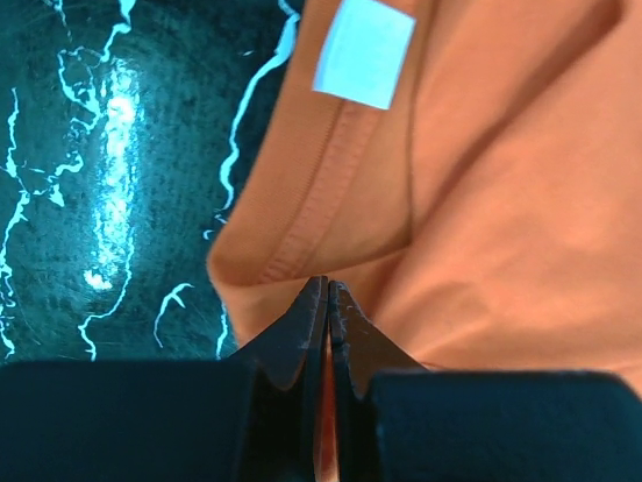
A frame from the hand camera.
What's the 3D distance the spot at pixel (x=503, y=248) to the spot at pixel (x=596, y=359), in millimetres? 64 millimetres
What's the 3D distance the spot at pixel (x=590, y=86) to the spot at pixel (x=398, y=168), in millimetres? 63 millimetres
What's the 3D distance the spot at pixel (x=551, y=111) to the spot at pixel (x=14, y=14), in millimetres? 153 millimetres
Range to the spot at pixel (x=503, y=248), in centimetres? 15.2 centimetres
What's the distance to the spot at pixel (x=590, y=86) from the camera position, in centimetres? 13.5 centimetres
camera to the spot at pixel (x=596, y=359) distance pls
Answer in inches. 6.7 inches
